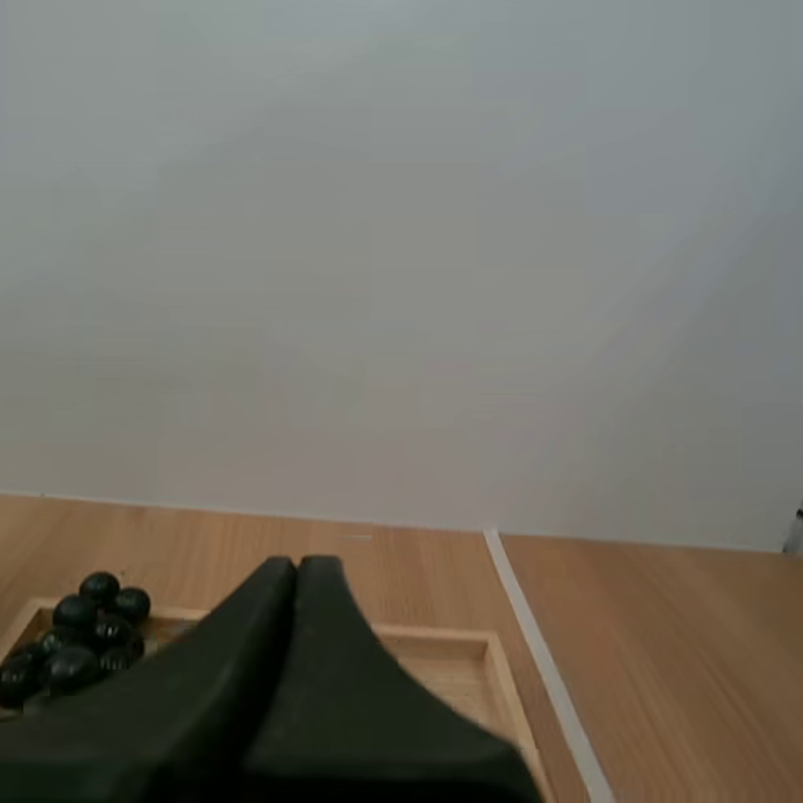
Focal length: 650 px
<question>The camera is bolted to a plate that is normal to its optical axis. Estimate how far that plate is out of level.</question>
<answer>71 deg</answer>
